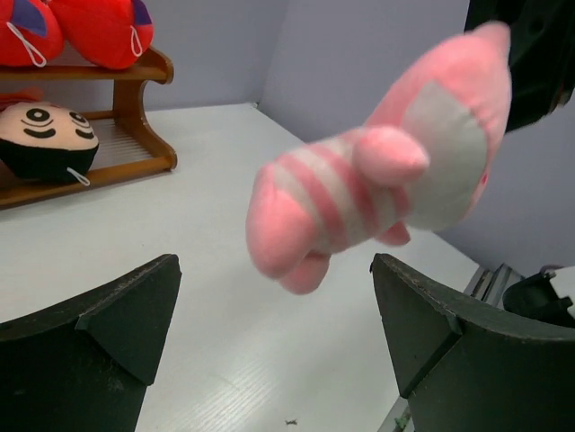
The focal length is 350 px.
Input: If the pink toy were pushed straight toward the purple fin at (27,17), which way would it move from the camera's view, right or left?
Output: Left
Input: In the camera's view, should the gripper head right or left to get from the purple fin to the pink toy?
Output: Right
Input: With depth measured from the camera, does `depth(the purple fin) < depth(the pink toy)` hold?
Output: No
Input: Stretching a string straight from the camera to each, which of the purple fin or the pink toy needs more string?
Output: The purple fin
